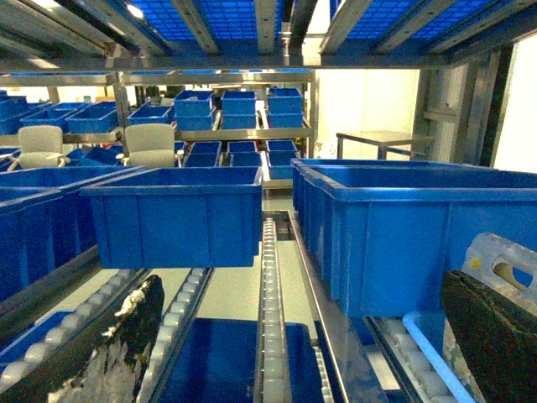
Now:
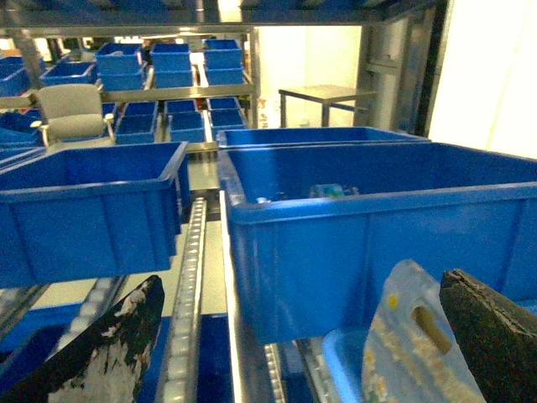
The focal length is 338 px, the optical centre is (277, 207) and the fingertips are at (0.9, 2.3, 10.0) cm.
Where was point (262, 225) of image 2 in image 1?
[358, 204]
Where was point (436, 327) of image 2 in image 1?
[516, 274]
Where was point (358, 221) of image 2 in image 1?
[439, 209]
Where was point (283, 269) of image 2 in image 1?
[372, 245]
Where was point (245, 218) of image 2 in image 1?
[345, 196]
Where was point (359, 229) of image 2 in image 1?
[439, 217]
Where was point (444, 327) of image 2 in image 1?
[523, 272]
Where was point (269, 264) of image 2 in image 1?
[361, 239]
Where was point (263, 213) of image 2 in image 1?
[360, 194]
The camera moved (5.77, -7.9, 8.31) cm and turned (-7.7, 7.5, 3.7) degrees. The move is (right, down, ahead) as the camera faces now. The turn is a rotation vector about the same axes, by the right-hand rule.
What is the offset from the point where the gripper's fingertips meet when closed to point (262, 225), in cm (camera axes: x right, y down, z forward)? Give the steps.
Match in image 1: (358, 204)
Lens distortion: small
With the camera's turn undone = (358, 204) rotated by (7.7, -7.5, -3.7) degrees = (311, 155)
Parallax in y = 155 - 225 = -70 px
Pixels from centre = 155 - 207 = -52 px
Depth = (focal length * move down - pixels from centre * move ahead) / parallax = (338 * (-7.9) - (-52) * 8.31) / (-70) = (-2670.2 - (-432.12)) / (-70) = -2238.08 / (-70) = 32.0 cm
Right of the camera = (x - centre x) * depth / focal length = (262 - 277) * 32.0 / 338 = -1.4 cm
Down from the camera = (y - centre y) * depth / focal length = (225 - 207) * 32.0 / 338 = 1.7 cm
Offset = (right, down, depth) - fingertips = (-1.4, 1.7, 32.0) - (0.9, 2.3, 10.0) = (-2.3, -0.6, 22.0) cm
Between the fingers? no
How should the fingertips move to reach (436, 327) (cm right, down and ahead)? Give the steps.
Match in image 1: (516, 274)
Lens distortion: small
With the camera's turn undone = (516, 274) rotated by (7.7, -7.5, -3.7) degrees = (454, 212)
Parallax in y = 212 - 327 = -115 px
Pixels from centre = 212 - 207 = 5 px
Depth = (focal length * move down - pixels from centre * move ahead) / parallax = (338 * (-7.9) - 5 * 8.31) / (-115) = (-2670.2 - 41.55) / (-115) = -2711.75 / (-115) = 23.6 cm
Right of the camera: about 11.2 cm
Down from the camera: about 8.5 cm
Offset = (right, down, depth) - fingertips = (11.2, 8.5, 23.6) - (0.9, 2.3, 10.0) = (10.3, 6.2, 13.6) cm
Between the fingers? no
